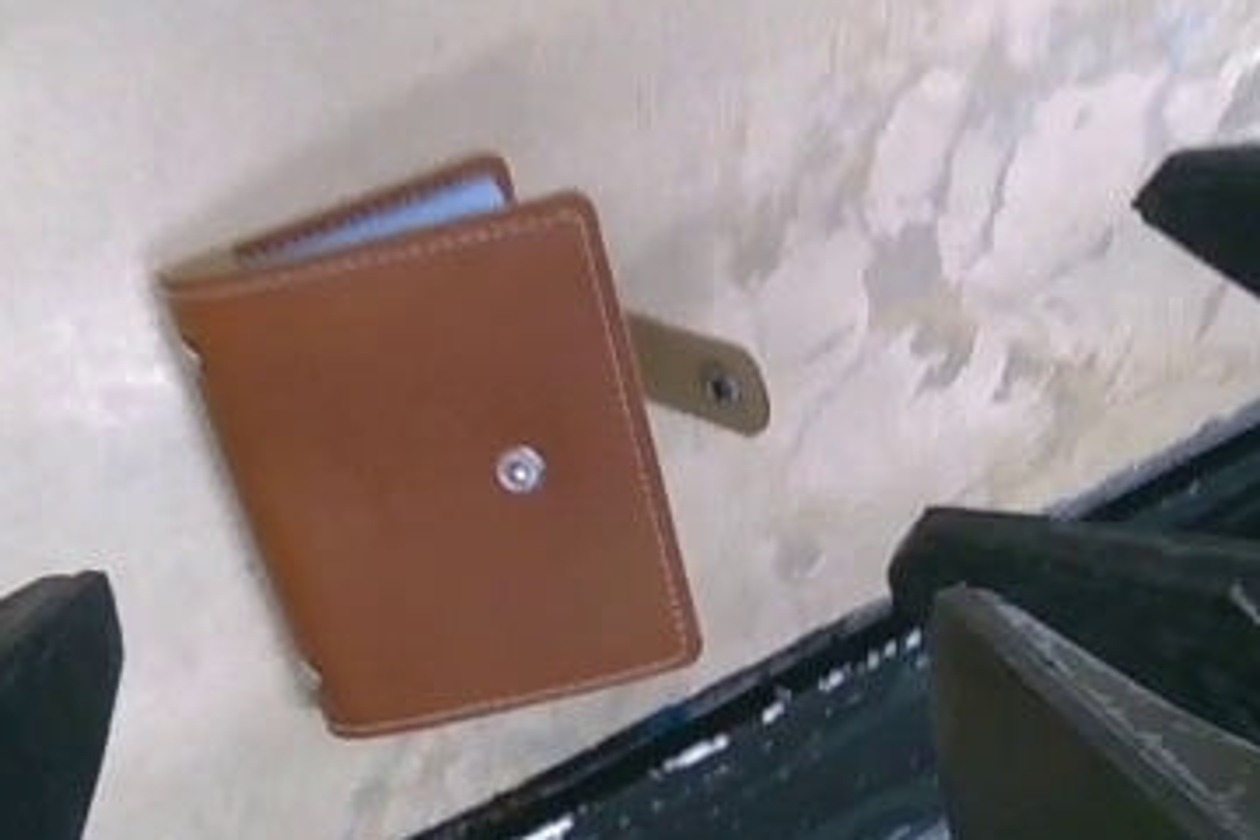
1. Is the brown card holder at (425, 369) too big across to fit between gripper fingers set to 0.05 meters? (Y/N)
Y
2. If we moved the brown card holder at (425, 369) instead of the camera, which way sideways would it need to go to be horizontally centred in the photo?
right
